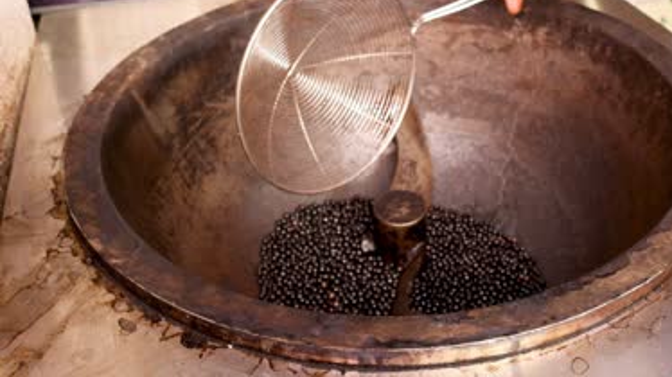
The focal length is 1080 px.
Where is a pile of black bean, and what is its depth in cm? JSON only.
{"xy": [362, 273], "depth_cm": 112.1}
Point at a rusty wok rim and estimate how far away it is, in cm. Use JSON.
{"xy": [362, 329], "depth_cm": 82.0}
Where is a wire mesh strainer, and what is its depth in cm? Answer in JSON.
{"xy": [338, 72], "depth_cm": 119.9}
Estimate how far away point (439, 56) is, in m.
1.215
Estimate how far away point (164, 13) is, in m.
1.195
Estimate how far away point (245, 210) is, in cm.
114.3
